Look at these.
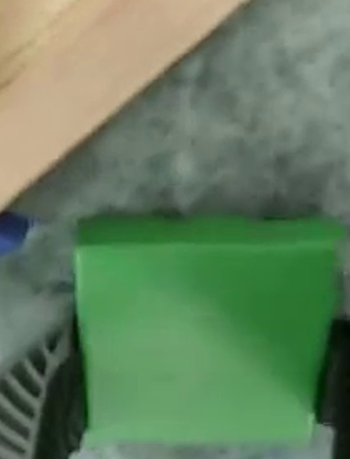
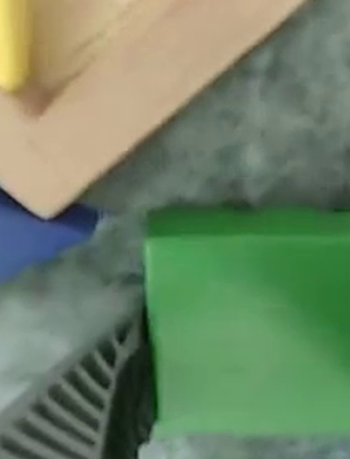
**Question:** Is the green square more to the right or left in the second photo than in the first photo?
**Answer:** Right

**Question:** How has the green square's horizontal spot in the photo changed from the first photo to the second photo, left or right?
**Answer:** Right

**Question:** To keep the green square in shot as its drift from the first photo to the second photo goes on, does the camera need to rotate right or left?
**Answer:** Right

